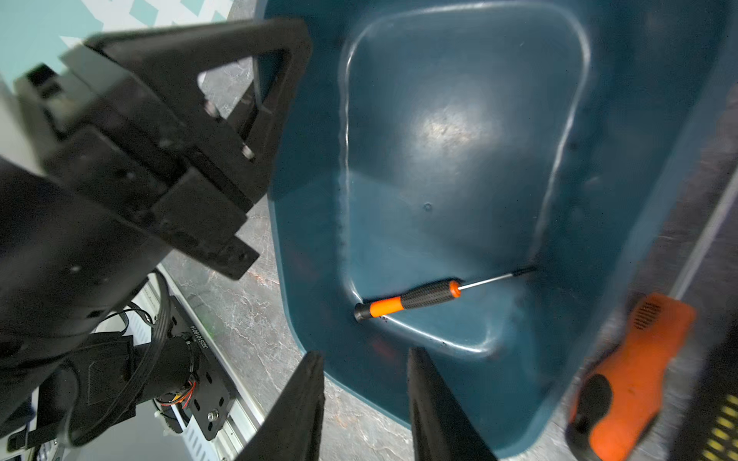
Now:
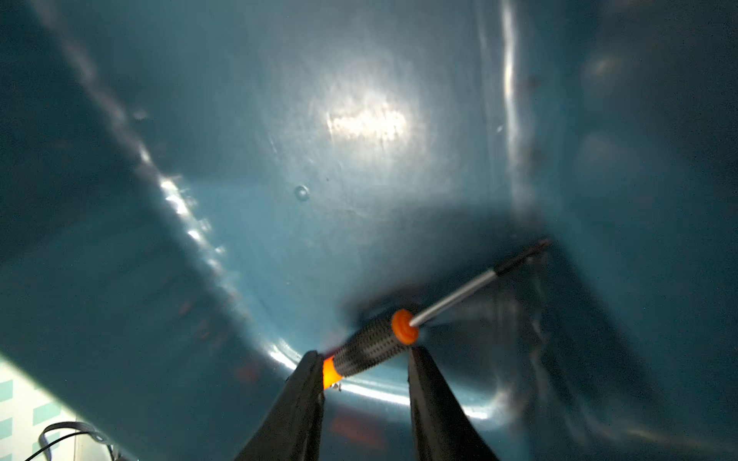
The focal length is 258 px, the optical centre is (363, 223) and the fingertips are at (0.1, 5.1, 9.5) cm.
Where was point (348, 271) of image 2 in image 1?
[428, 256]
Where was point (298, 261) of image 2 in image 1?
[402, 238]
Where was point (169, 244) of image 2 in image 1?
[331, 203]
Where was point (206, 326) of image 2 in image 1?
[328, 256]
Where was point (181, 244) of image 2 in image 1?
[335, 205]
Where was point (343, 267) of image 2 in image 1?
[425, 253]
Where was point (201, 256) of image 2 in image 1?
[341, 215]
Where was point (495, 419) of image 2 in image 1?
[478, 354]
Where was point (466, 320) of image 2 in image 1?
[482, 299]
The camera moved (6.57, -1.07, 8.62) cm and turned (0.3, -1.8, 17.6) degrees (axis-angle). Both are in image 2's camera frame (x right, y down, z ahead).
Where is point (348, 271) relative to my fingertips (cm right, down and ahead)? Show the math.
Match in image 1: (428, 256)
Lens distortion: small
With the camera's turn undone = (428, 256) rotated by (-0.3, 1.8, -17.6) degrees = (444, 235)
Shift in x = 444 - 348 = 96 px
Pixels from centre = 444 - 363 = 81 px
Depth = (focal length · move right - pixels from centre · move ahead) / shift = (258 · 6.57 - 81 · 8.62) / 96 = (1695.06 - 698.22) / 96 = 996.84 / 96 = 10.4 cm
Right of the camera = (x - centre x) · depth / focal length = (348 - 363) · 10.4 / 258 = -0.6 cm
Down from the camera = (y - centre y) · depth / focal length = (271 - 223) · 10.4 / 258 = 1.9 cm
Offset = (right, down, depth) - fingertips = (-0.6, 1.9, 10.4) - (0.1, 5.1, 9.5) = (-0.7, -3.2, 0.9) cm
Between the fingers? no
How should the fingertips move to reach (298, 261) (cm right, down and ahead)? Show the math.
Match in image 1: (402, 238)
Lens distortion: small
With the camera's turn undone = (402, 238) rotated by (-0.3, 1.8, -17.6) degrees = (413, 226)
Shift in x = 413 - 298 = 115 px
Pixels from centre = 413 - 363 = 50 px
Depth = (focal length · move right - pixels from centre · move ahead) / shift = (258 · 6.57 - 50 · 8.62) / 115 = (1695.06 - 431) / 115 = 1264.06 / 115 = 11.0 cm
Right of the camera = (x - centre x) · depth / focal length = (298 - 363) · 11.0 / 258 = -2.8 cm
Down from the camera = (y - centre y) · depth / focal length = (261 - 223) · 11.0 / 258 = 1.6 cm
Offset = (right, down, depth) - fingertips = (-2.8, 1.6, 11.0) - (0.1, 5.1, 9.5) = (-2.9, -3.5, 1.5) cm
Between the fingers? no
